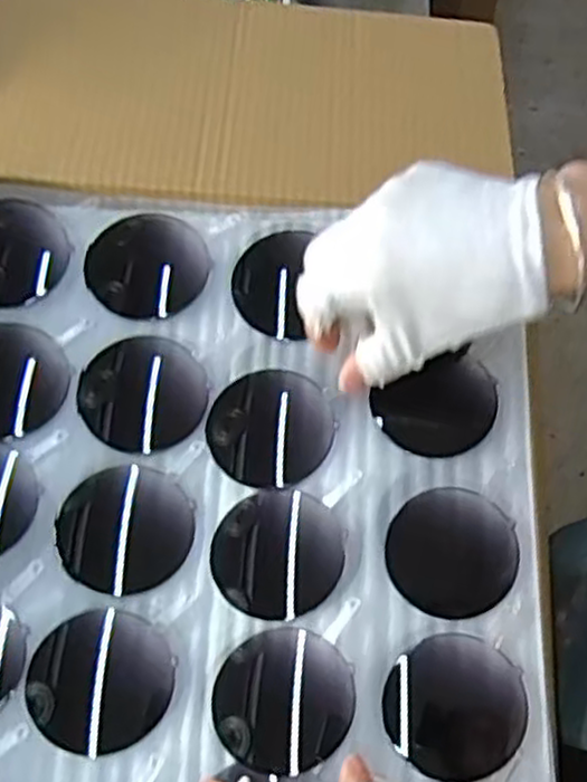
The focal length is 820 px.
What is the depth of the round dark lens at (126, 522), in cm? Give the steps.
Opposite edges: (55, 530), (196, 530)
Actual span ≈ 6.9 cm
Span in pixels = 196 − 55 = 141 px
Depth = focal length × actual span ÷ span in pixels = 820 × 6.9 ÷ 141 = 40.1 cm
